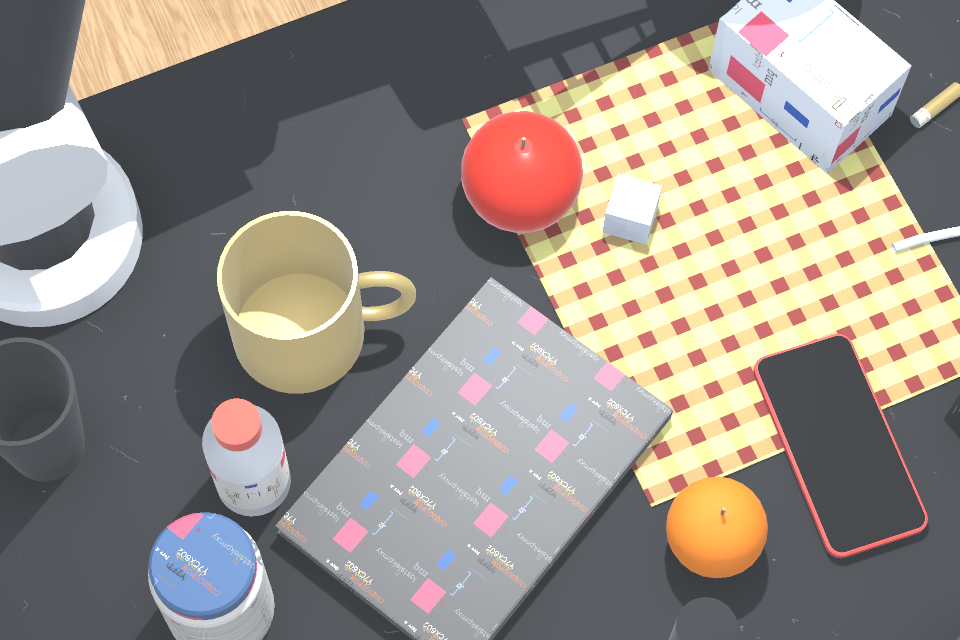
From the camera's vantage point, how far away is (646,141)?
1456 mm

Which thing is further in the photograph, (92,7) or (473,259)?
(92,7)

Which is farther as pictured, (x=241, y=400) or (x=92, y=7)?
(x=92, y=7)

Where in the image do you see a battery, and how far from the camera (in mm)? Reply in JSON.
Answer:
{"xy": [936, 105], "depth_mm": 1459}

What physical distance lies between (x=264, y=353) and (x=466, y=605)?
20.8 centimetres

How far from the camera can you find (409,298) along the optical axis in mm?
1348

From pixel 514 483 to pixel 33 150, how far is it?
14.86 inches

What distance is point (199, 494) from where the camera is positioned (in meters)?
1.353

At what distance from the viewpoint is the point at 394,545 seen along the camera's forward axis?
1.322 metres

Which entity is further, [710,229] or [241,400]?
[710,229]

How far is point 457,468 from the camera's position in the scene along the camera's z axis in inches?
52.86

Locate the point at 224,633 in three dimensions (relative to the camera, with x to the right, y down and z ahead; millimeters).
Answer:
(-156, 191, 1247)

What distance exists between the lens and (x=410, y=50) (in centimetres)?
148.5

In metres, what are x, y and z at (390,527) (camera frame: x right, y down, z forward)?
(-0.058, 0.135, 1.327)

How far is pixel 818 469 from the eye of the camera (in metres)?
1.353

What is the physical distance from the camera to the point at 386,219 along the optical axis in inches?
56.38

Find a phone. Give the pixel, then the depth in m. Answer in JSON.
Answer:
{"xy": [840, 446], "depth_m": 1.359}

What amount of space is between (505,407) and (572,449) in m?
0.053

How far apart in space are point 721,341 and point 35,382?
0.460 meters
